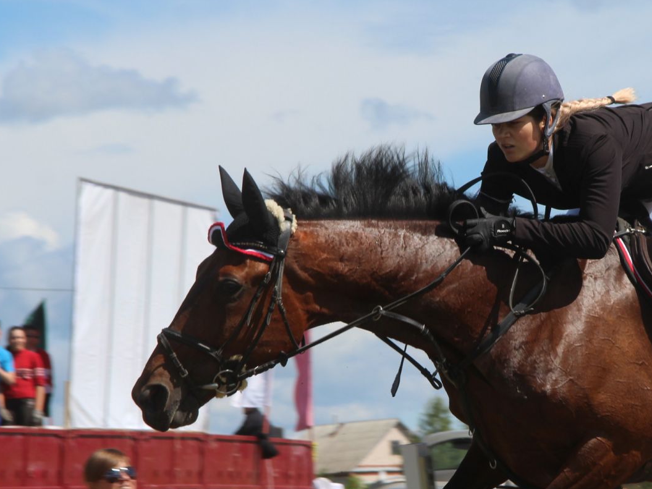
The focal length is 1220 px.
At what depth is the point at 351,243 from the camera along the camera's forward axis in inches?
154

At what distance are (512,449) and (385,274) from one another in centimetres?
68

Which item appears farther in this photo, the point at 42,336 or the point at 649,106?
the point at 42,336

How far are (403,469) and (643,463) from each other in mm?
1054

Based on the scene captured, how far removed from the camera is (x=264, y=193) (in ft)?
13.4

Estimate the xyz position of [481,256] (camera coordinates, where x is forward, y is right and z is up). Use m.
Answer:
(3.92, 0.50, -0.04)

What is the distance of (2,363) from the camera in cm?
1066

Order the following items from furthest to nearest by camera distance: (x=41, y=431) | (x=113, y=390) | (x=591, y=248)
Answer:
(x=113, y=390) > (x=41, y=431) > (x=591, y=248)

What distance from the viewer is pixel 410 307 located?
12.7 feet

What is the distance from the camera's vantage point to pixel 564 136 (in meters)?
3.85

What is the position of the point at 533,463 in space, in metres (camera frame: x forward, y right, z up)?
(3.74, 0.65, -0.68)

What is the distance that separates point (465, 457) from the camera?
13.8 ft

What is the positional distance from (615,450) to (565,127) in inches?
40.9

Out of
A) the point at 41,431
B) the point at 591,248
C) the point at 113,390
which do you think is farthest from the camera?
the point at 113,390

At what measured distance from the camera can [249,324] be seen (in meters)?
3.74

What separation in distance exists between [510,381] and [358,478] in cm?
3896

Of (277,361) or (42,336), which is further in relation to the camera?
(42,336)

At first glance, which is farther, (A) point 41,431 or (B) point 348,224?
(A) point 41,431

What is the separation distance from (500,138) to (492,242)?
13.2 inches

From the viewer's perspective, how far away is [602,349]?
3690 millimetres

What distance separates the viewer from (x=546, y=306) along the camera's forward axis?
379cm

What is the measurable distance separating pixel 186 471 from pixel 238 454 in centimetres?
92

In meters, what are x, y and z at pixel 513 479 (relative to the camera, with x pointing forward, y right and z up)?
(3.90, 0.61, -0.76)
